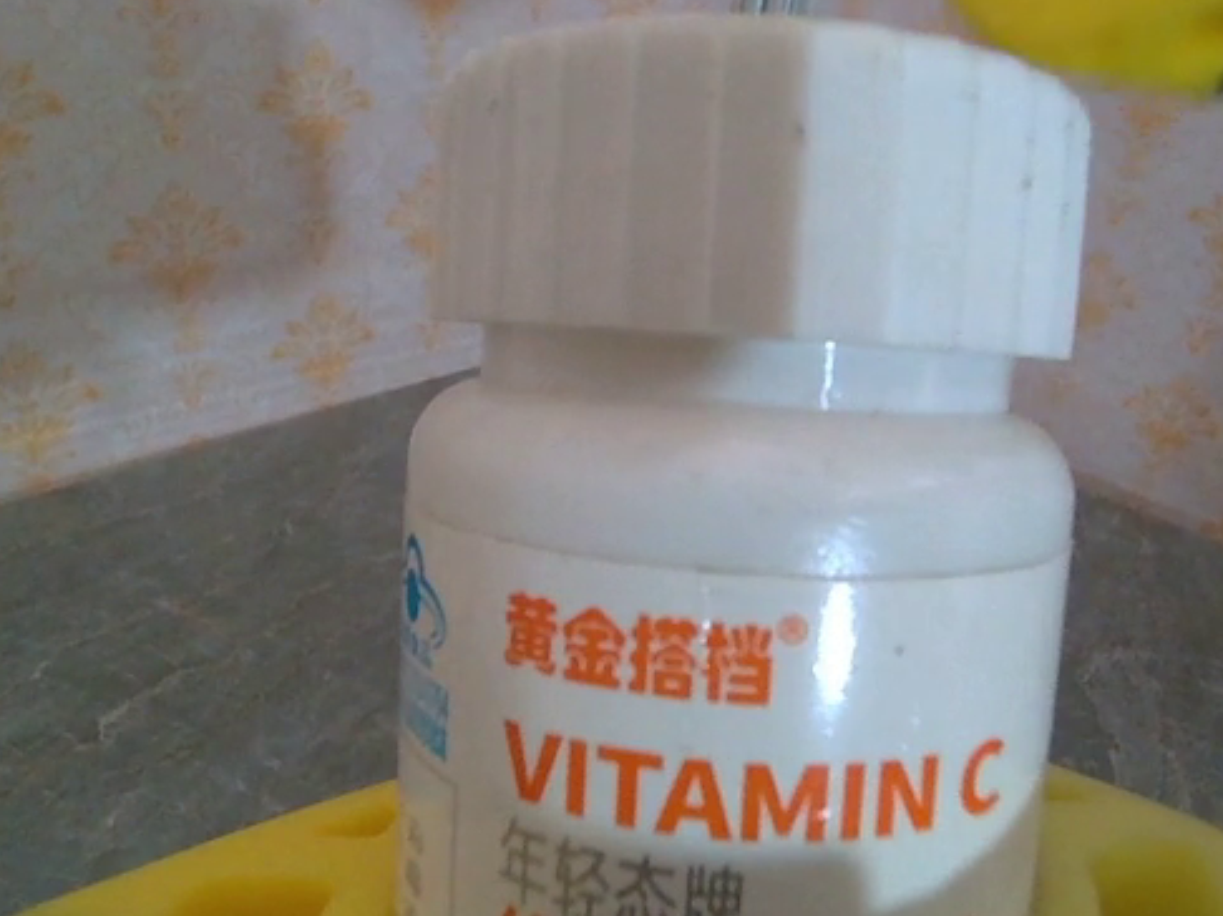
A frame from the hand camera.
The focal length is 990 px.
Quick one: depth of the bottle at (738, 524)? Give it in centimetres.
~4.7 cm
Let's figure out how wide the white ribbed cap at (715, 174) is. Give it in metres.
~0.015 m
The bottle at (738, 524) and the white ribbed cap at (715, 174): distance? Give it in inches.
~0.7 in
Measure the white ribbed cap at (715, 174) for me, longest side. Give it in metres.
~0.037 m
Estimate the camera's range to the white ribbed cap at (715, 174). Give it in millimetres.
~47 mm
